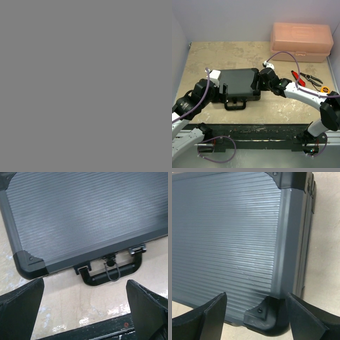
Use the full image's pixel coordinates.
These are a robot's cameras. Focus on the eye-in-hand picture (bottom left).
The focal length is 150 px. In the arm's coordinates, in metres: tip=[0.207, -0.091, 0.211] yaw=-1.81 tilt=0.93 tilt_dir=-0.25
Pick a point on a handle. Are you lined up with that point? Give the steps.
Handle: pixel (110, 273)
Spot straight below the gripper: (86, 275)
Gap right in the image ≈ 0.052 m
Gap up in the image ≈ 0.003 m
Image right, in the arm's axes = (cos(yaw), sin(yaw)) = (cos(-1.81), sin(-1.81)) = (-0.237, -0.972)
Image up, in the arm's axes = (-sin(yaw), cos(yaw)) = (0.972, -0.237)
Move = gap right · image right + gap up · image up = 0.052 · (-0.237, -0.972) + 0.003 · (0.972, -0.237) = (-0.009, -0.051) m
New position = tip + move = (0.207, -0.091) + (-0.009, -0.051) = (0.198, -0.142) m
Distance to move = √((-0.009)² + (-0.051)²) = 0.052 m
Lined up (within 0.02 m)? 0.052 ≥ 0.02, so no
